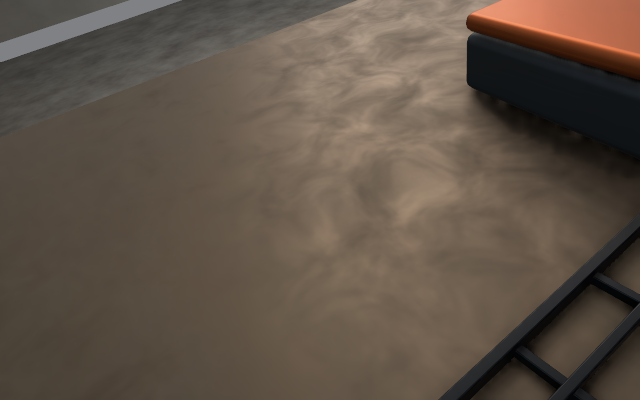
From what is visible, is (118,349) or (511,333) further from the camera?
(118,349)

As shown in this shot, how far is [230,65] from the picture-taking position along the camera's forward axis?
675 mm

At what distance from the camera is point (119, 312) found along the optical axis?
342 mm

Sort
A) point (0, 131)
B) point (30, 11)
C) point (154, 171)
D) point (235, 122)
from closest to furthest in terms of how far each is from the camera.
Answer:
point (154, 171) → point (235, 122) → point (0, 131) → point (30, 11)

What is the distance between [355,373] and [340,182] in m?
0.184

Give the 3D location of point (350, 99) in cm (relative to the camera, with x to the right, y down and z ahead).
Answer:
(3.5, -11.4, 52.6)

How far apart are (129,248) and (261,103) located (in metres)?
0.246

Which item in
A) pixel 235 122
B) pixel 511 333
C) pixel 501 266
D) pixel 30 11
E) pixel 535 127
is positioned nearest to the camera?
pixel 511 333

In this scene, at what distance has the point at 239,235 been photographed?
1.256 feet

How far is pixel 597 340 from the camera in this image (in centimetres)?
25.7

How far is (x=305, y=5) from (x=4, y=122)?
229.1cm

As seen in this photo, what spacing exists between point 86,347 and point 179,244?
0.103m

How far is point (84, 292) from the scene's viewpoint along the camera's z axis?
1.201ft

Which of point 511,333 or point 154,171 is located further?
point 154,171

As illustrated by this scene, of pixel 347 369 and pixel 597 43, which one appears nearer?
pixel 347 369

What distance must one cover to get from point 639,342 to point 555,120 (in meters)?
0.217

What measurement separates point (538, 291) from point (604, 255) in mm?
45

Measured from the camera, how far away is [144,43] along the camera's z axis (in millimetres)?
3720

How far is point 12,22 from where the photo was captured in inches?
181.63

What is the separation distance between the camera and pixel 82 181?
0.500 m

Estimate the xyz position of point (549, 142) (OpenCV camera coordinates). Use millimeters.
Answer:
(197, -49, 399)

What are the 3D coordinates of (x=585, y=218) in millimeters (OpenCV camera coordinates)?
(187, 13, 326)

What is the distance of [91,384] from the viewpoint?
0.980 feet
